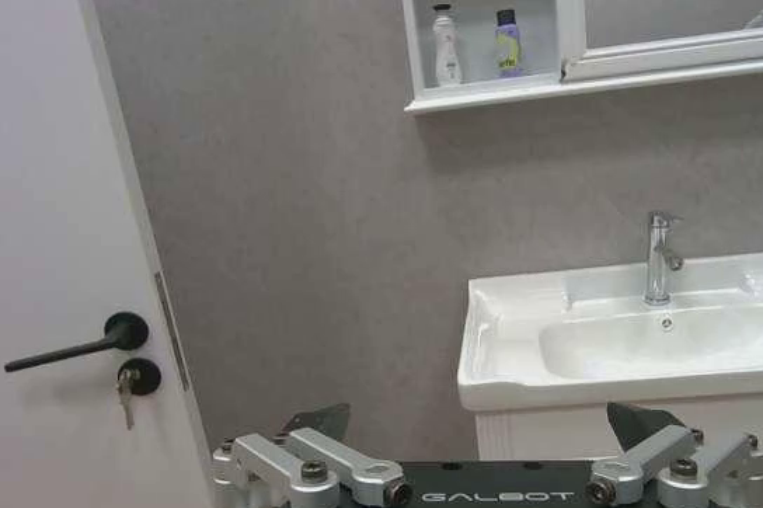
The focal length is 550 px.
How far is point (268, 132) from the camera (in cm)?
118.1
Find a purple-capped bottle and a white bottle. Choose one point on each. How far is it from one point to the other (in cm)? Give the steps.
Purple-capped bottle: pixel (508, 45), depth ≈ 101.7 cm
White bottle: pixel (446, 48), depth ≈ 103.8 cm
Gap across the image ≈ 11.5 cm
Depth gap = 103.8 − 101.7 = 2.1 cm
Total distance = √(gap across the image² + depth gap²) = √(11.5² + 2.1²) = 11.7 cm
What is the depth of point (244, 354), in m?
1.33
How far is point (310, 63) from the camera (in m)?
1.14
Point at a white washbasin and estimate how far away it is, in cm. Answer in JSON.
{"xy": [561, 379], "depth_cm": 75.2}
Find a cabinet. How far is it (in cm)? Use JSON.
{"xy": [477, 90], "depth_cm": 103.0}
